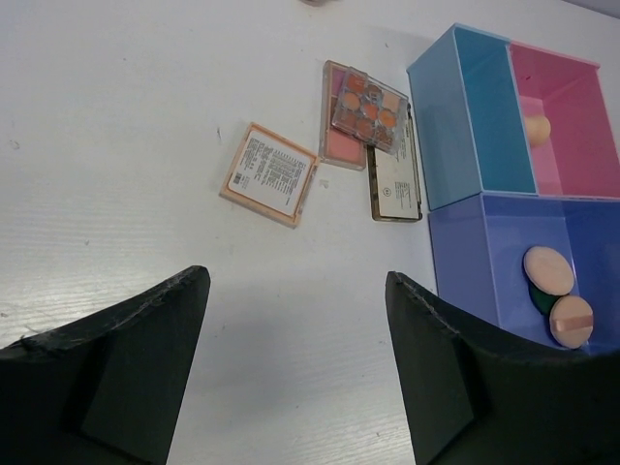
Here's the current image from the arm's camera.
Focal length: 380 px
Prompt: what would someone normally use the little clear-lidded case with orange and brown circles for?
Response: putting on makeup

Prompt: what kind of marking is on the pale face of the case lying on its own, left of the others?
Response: lines of small dark printed text

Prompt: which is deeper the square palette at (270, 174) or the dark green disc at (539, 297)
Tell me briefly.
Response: The dark green disc lies farther out.

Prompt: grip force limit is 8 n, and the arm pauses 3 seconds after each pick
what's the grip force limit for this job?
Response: 8 n

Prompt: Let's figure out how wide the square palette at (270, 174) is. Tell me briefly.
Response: Probably around 6.8 cm.

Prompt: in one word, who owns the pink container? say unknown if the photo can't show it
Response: unknown

